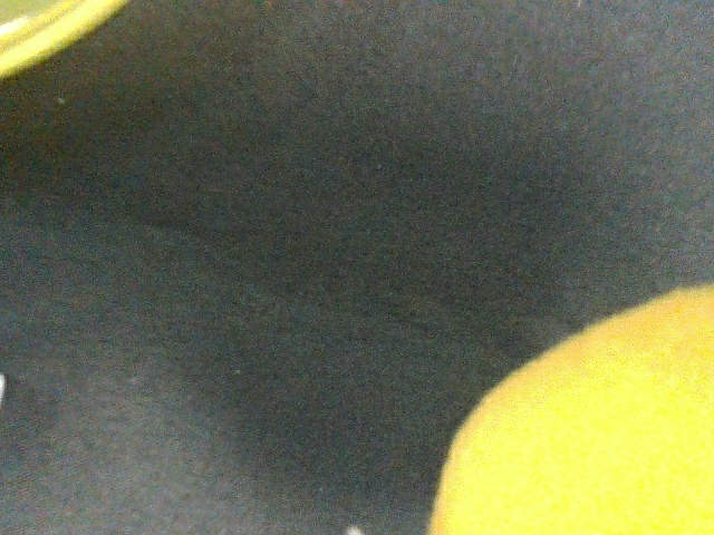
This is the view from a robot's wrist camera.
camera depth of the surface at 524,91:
5.5 inches.
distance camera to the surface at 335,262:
5.6 inches.
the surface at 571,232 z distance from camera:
5.6 inches.
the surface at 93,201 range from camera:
5.6 inches.
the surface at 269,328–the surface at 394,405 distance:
1.2 inches.
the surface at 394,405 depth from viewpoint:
5.6 inches.
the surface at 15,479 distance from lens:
5.7 inches.
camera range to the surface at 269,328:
5.6 inches.
